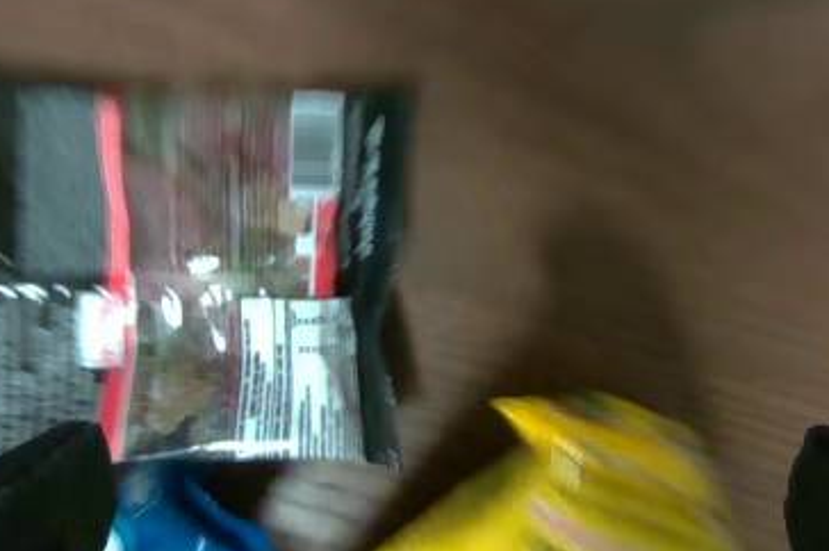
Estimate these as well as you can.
Of the two ends of the x-interval covering the glossy yellow snack packet at pixel column 584, row 527 and the barcode, which, right or left, is set by the barcode? Answer: left
Which way should a wrist camera swing, left or right, to re-center its view from the barcode to the glossy yellow snack packet at pixel column 584, row 527? Answer: right
If paint floods the photo upward from the bottom, does the barcode stay clear of it longer than the glossy yellow snack packet at pixel column 584, row 527? Answer: yes
In a coordinate system for this image where y increases upward, would the glossy yellow snack packet at pixel column 584, row 527 get a higher y value than the barcode? Answer: no
